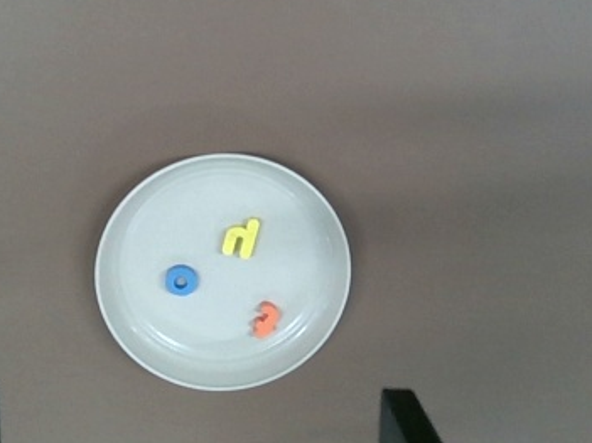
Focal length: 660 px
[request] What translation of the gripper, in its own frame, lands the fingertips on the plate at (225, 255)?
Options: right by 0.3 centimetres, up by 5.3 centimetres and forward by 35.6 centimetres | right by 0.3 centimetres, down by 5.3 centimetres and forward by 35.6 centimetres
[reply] right by 0.3 centimetres, down by 5.3 centimetres and forward by 35.6 centimetres
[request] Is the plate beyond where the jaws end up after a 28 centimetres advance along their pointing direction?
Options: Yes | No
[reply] Yes
